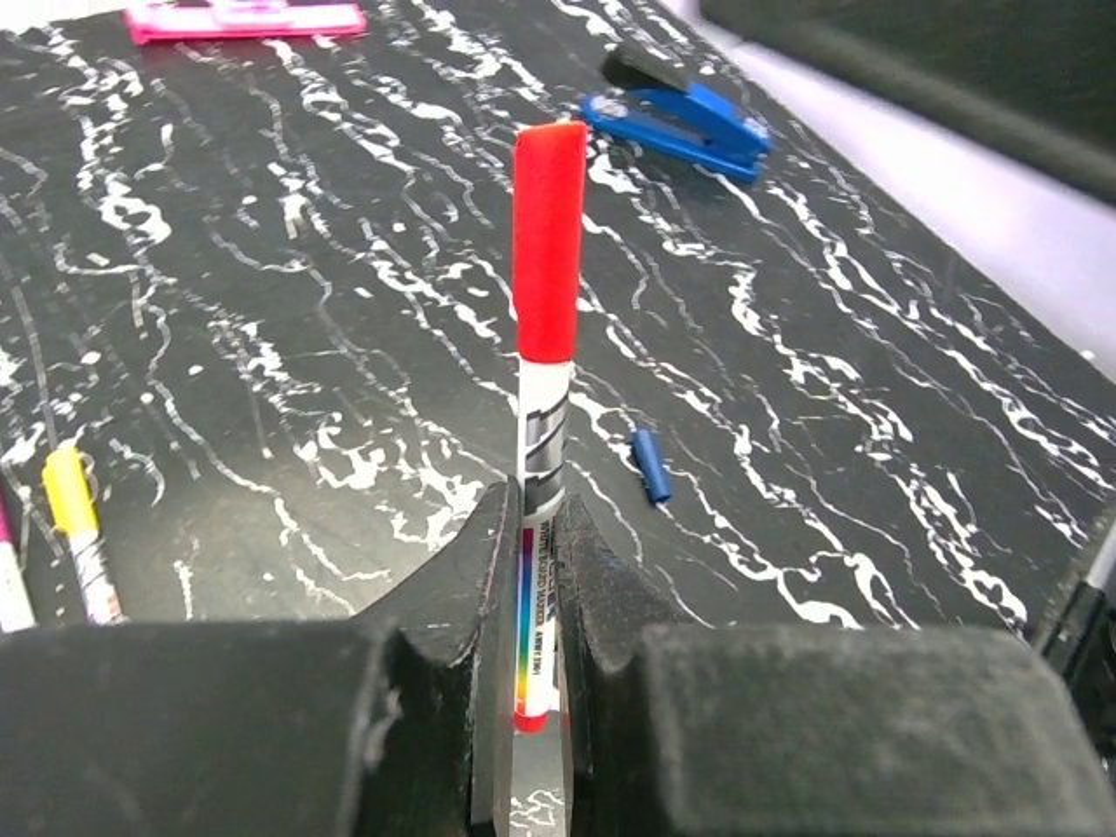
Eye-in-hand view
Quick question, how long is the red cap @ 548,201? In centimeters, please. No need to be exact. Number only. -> 4
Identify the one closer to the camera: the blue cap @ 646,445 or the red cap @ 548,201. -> red cap
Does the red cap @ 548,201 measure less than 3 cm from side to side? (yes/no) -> yes
